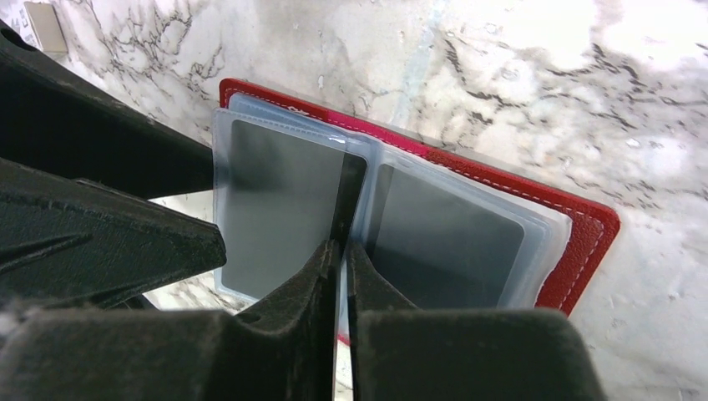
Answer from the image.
Input: Reading the photo left to right like a line of English text, do you come to the wallet after or before the photo's centre?
Output: after
Input: If the wallet were pushed directly away from the centre of the photo, which way would it move in the image, left or right?
Output: right
